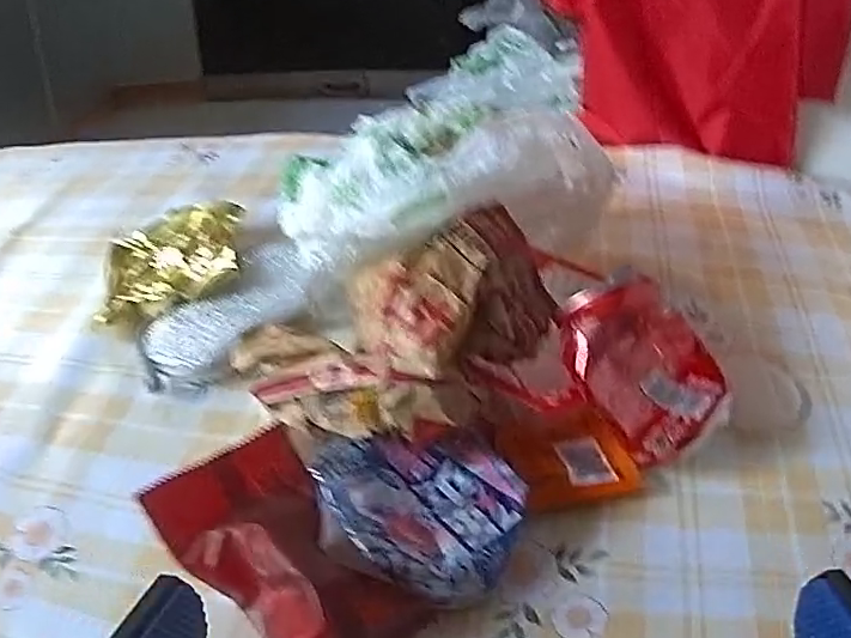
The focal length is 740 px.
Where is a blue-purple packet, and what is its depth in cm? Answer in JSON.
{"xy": [425, 510], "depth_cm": 34.9}
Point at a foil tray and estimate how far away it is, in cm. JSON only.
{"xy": [204, 330], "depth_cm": 45.0}
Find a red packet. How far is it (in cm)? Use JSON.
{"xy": [281, 570], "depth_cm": 29.5}
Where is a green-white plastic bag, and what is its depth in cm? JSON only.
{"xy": [431, 175], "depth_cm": 36.3}
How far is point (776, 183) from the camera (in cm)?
67.0
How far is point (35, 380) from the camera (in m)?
0.441
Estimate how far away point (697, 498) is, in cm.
39.0
